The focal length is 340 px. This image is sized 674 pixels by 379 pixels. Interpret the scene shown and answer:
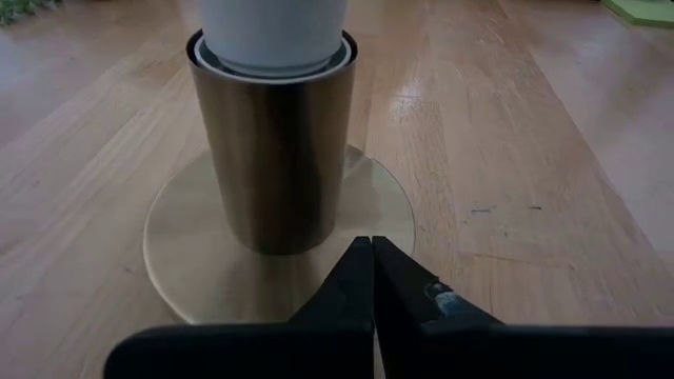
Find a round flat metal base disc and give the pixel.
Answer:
(190, 263)

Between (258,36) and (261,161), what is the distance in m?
0.039

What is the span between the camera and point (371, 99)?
269mm

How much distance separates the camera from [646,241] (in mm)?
187

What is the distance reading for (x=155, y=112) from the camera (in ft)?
0.769

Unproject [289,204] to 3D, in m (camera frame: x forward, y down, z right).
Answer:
(0.129, 0.005, -0.019)

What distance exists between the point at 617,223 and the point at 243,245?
8.17 inches

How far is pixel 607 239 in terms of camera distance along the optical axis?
0.610 ft

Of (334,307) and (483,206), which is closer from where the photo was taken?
(334,307)

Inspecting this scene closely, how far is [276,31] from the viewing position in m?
0.089

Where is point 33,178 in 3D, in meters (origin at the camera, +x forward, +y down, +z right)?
(0.186, -0.008, -0.169)

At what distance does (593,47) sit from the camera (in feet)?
1.241

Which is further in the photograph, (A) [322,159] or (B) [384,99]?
(B) [384,99]

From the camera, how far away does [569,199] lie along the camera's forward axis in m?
0.206

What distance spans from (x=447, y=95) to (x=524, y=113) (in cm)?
6.3

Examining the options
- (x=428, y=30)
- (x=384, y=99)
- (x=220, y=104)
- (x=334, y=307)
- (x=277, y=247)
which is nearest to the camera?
(x=334, y=307)

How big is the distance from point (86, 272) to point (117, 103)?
139 mm

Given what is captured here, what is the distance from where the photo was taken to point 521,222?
0.191 meters
